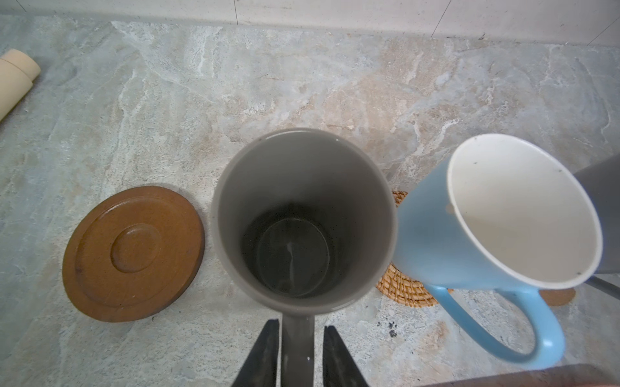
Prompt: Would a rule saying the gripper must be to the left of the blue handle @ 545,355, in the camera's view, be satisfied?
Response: yes

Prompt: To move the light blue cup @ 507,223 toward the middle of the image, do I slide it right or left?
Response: left

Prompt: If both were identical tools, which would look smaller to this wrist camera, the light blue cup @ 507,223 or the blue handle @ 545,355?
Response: the light blue cup

